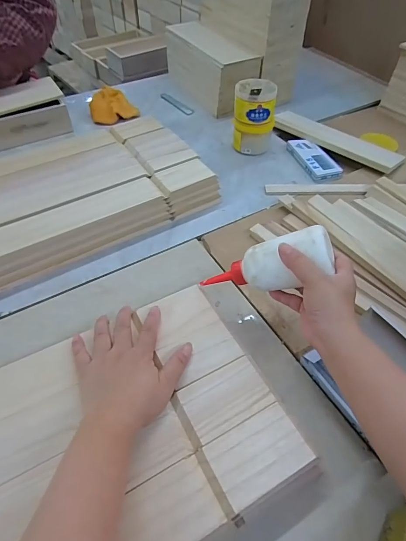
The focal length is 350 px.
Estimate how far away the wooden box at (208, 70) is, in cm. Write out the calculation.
Endpoints: (167, 26), (240, 80)
Physical span ≈ 22.4 cm
Apparent span = √((240 - 167)² + (80 - 26)²) = 91 px
Distance = focal length · physical span / apparent span = 350 · 22.4 / 91 = 86.2 cm
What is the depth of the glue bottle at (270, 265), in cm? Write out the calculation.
Endpoints: (200, 285), (330, 241)
Physical span ≈ 15.6 cm
Apparent span = √((330 - 200)² + (285 - 241)²) = 137 px
Distance = focal length · physical span / apparent span = 350 · 15.6 / 137 = 39.9 cm
